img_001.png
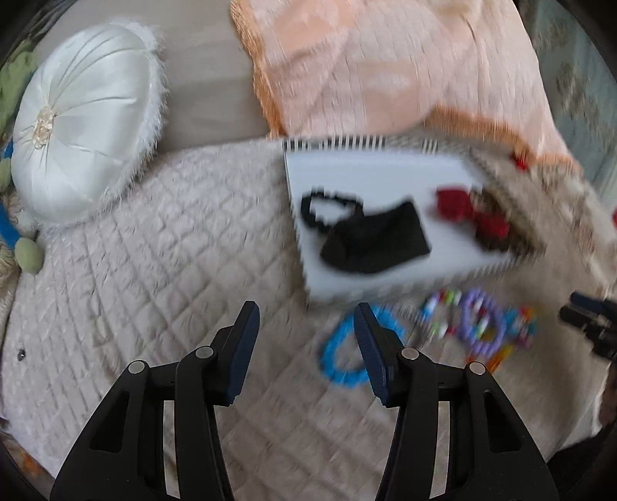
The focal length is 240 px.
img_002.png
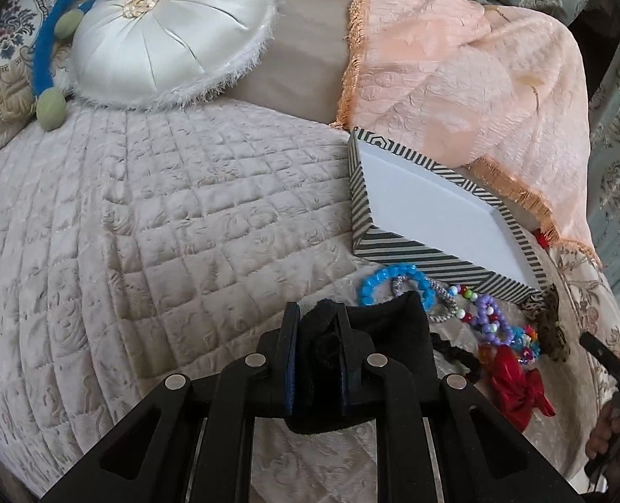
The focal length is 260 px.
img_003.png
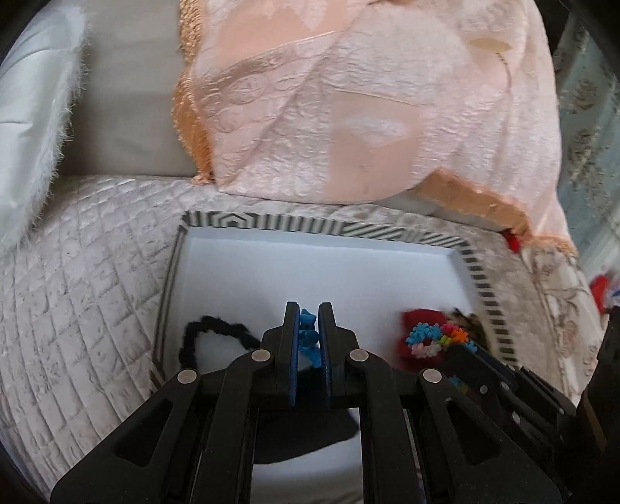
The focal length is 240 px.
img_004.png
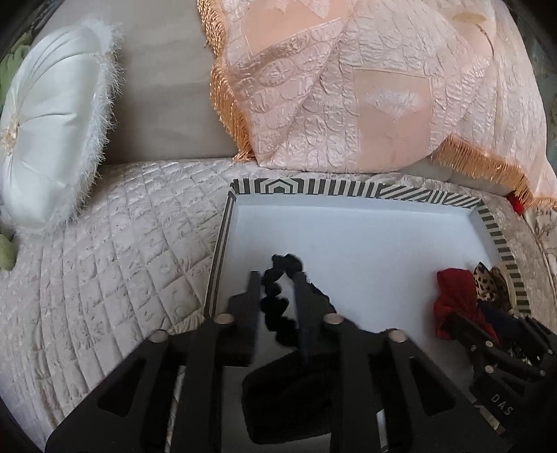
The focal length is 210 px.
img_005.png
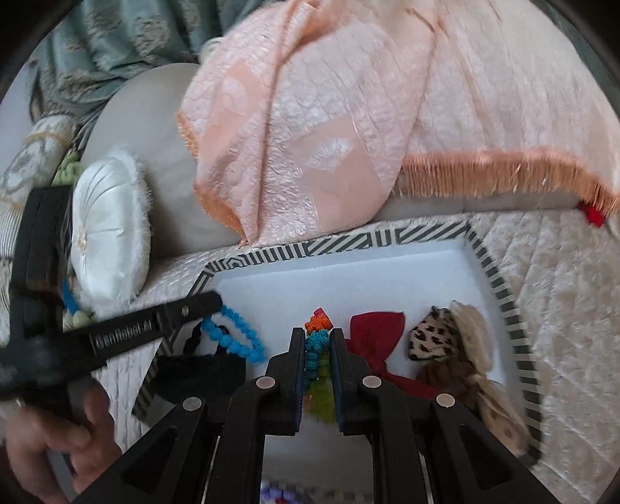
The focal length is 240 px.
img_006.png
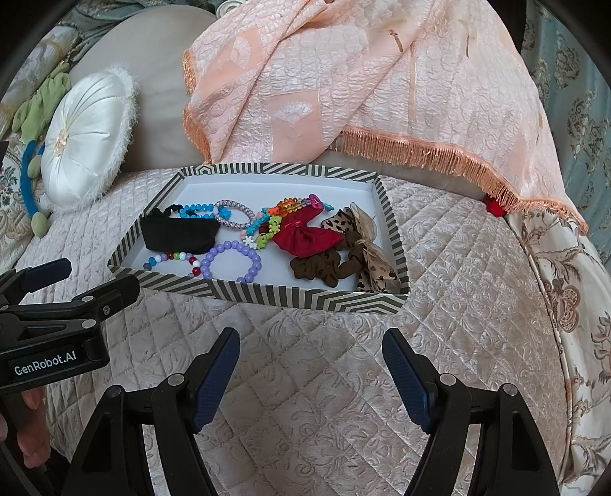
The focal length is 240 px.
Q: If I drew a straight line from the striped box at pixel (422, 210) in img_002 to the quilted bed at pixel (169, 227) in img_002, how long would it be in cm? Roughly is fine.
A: Approximately 29 cm.
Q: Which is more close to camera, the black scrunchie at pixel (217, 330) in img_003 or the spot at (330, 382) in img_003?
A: That would be the spot at (330, 382) in img_003.
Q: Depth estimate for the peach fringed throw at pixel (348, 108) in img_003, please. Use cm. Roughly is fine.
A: Depth: 22 cm.
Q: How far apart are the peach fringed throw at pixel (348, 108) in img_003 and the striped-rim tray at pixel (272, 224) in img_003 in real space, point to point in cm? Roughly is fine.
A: Around 15 cm.
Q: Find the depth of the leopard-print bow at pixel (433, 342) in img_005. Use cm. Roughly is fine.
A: The depth is 16 cm.
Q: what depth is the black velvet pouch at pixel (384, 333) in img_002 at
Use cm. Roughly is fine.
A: Somewhere near 13 cm.
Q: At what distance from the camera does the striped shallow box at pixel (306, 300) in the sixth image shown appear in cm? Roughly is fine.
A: 21 cm or so.
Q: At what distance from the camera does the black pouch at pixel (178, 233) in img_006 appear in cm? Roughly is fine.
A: 24 cm, roughly.
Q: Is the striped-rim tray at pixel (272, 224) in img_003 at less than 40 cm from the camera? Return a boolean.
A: true
